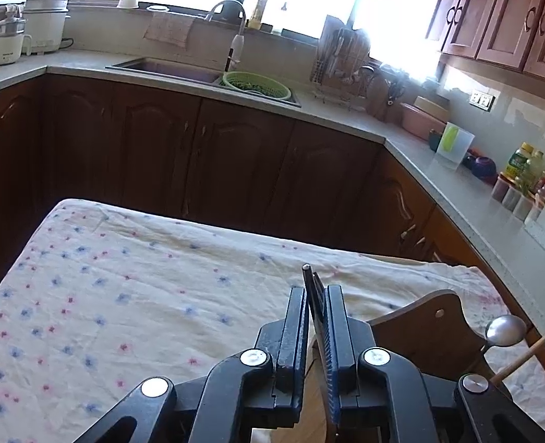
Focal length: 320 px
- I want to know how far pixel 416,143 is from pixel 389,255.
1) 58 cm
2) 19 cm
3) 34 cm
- 1
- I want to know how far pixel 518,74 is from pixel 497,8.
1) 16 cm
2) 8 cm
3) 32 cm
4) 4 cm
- 3
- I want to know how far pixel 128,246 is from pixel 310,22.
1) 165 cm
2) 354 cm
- 1
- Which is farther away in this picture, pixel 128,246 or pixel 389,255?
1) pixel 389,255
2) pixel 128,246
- 1
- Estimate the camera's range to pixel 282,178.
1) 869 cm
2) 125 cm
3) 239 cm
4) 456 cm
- 2
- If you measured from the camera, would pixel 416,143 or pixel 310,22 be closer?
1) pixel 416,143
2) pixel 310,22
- 1
